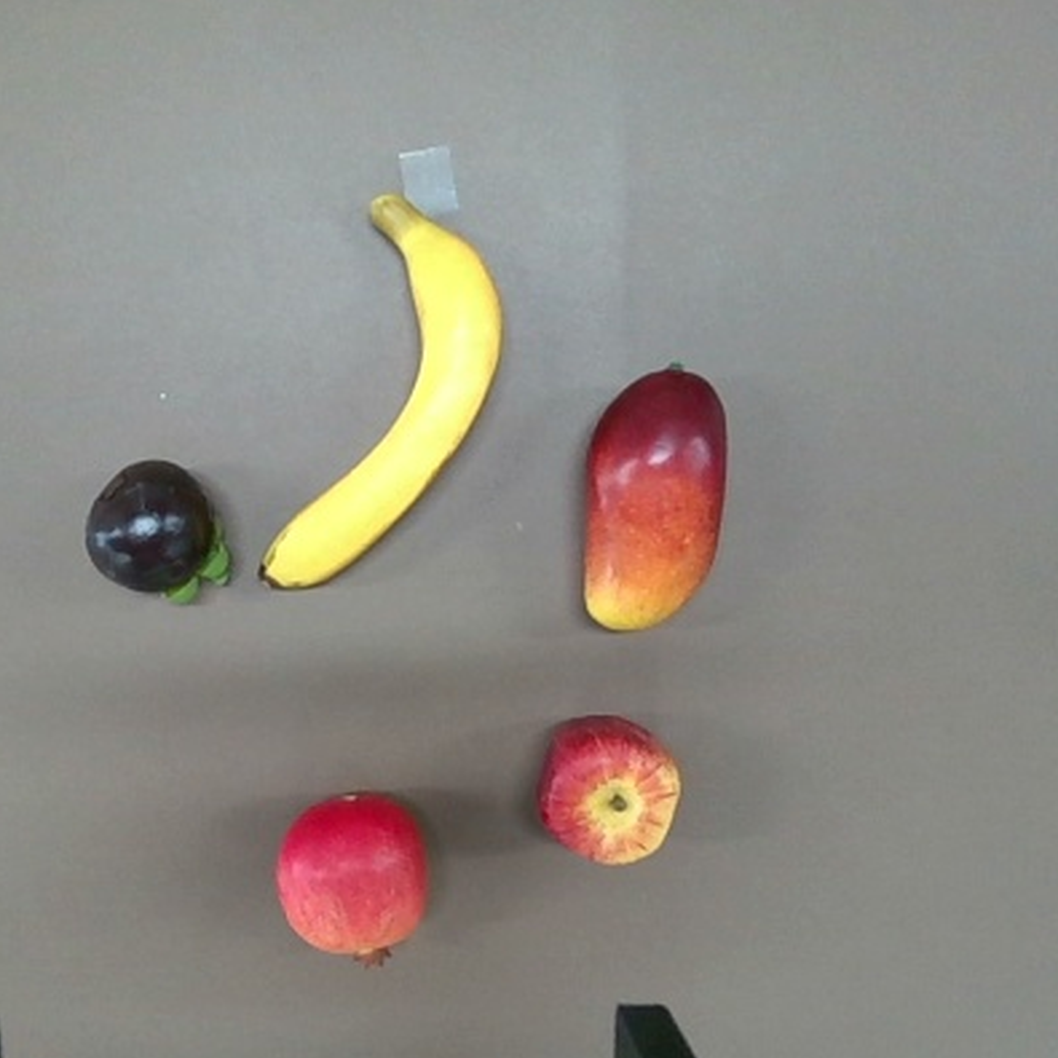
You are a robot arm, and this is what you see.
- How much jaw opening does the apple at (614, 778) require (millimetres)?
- Around 63 mm, I'd say.
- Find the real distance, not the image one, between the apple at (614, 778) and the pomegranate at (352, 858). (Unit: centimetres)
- It comes to 12.9 cm.
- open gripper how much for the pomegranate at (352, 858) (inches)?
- Looks like 2.9 in.
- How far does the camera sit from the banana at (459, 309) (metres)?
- The banana at (459, 309) sits about 0.467 m away.
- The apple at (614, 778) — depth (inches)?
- 18.9 in.
